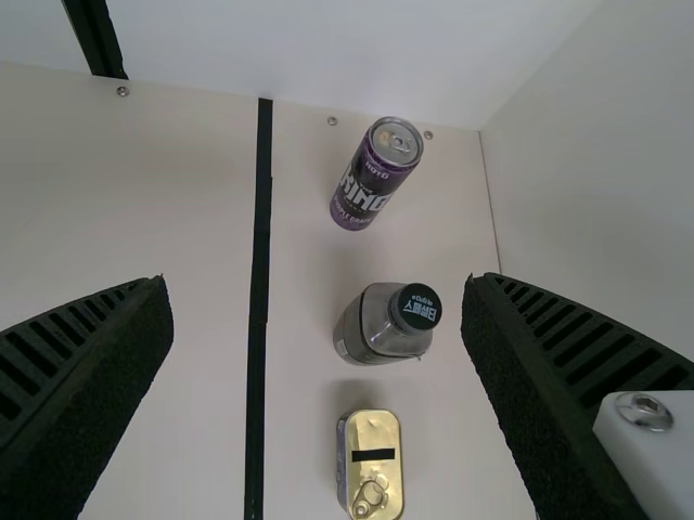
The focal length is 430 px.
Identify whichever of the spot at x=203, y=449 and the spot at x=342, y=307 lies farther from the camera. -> My answer is the spot at x=342, y=307.
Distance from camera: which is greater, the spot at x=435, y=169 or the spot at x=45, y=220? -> The spot at x=435, y=169 is the more distant one.
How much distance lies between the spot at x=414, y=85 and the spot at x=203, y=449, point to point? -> Best guess: 19.0 inches.
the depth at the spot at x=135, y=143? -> Roughly 19.1 inches.
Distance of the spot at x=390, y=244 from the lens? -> I'd estimate 21.0 inches.
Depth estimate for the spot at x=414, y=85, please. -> It's roughly 21.3 inches from the lens.
